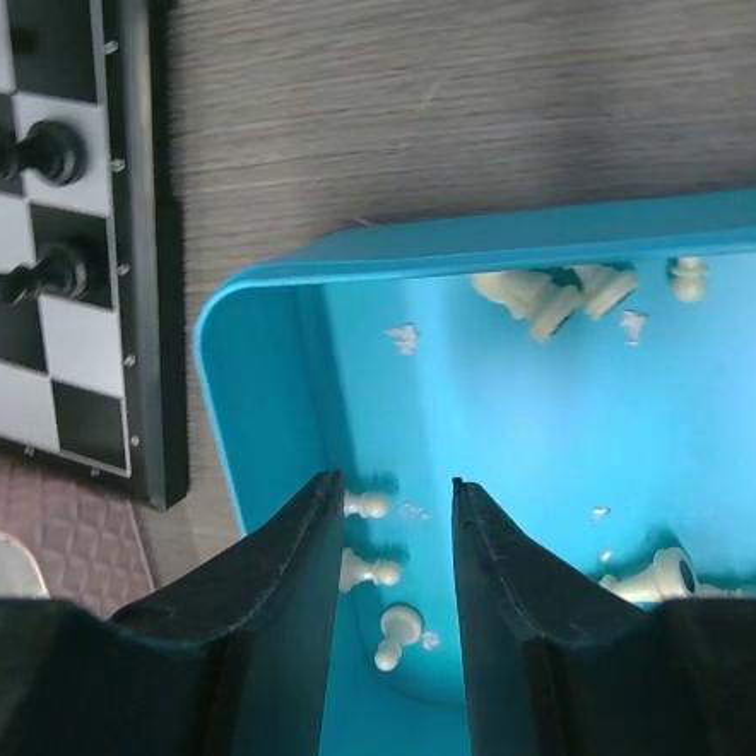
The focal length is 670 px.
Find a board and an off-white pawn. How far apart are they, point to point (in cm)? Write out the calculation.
Board: pixel (65, 383), depth ≈ 24.1 cm
Off-white pawn: pixel (402, 625), depth ≈ 24.5 cm
Offset in the image plane ≈ 15.0 cm
Depth offset = 24.5 - 24.1 = 0.4 cm
Total distance = √(offset in the image plane² + depth offset²) = √(15.0² + 0.4²) = 15.0 cm
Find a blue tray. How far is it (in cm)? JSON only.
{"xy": [734, 440], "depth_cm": 18.8}
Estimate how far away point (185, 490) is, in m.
0.260
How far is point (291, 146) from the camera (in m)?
0.197
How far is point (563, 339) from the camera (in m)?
0.192
